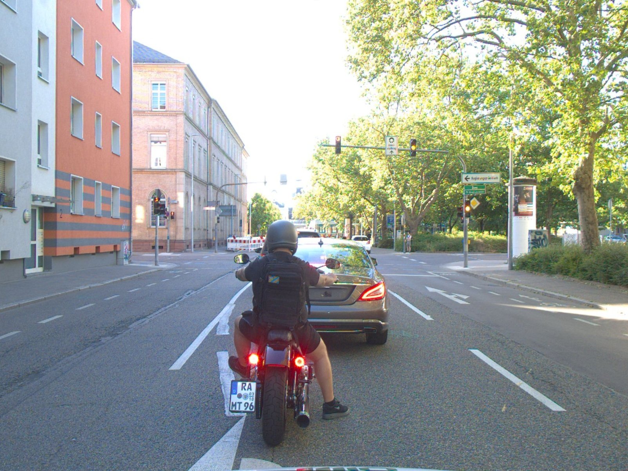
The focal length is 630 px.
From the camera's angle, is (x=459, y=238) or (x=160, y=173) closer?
(x=160, y=173)

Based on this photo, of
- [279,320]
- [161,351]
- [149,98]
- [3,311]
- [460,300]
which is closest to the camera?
[279,320]

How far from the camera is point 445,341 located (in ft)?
30.0

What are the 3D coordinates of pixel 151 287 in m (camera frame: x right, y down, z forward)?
(-4.76, 1.45, 18.52)

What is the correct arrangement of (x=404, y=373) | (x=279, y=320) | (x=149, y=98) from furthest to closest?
(x=149, y=98) > (x=404, y=373) > (x=279, y=320)

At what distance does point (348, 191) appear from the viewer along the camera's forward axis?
72916 mm

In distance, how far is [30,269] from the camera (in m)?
20.7

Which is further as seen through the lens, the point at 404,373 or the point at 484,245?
the point at 484,245

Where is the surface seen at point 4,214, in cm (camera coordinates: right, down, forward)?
(-873, -58, 1785)

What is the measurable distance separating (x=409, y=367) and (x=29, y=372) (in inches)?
172

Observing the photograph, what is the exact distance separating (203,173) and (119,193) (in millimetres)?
28676

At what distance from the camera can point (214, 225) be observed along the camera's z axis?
6327 cm

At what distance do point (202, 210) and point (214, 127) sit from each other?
10.1 metres

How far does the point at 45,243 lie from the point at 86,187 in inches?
142

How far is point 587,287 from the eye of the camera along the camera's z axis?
1812 centimetres

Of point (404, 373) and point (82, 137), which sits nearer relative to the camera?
point (404, 373)

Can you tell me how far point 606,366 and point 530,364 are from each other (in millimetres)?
915

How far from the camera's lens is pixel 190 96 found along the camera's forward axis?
50.9 metres

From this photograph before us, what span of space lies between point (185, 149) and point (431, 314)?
129ft

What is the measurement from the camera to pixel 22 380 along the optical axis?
6.93 metres

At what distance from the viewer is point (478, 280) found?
22.5 m

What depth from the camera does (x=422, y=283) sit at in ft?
65.8

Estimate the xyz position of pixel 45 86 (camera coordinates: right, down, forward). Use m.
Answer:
(-8.86, -4.70, 20.87)
